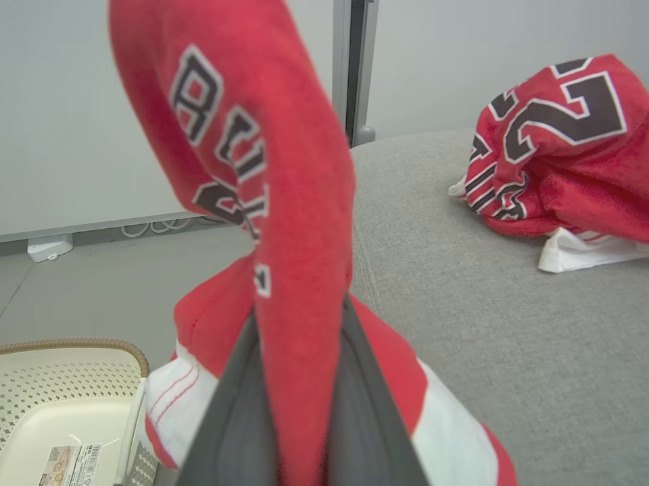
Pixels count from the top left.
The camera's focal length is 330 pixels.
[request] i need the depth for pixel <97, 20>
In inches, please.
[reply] 18.8 in
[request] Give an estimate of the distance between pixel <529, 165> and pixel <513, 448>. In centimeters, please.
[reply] 19.3 cm
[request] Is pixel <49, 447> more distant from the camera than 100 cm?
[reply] no
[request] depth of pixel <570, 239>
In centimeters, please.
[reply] 24.4 cm
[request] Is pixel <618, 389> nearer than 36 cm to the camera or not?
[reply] yes
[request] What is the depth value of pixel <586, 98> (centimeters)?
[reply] 21.2 cm
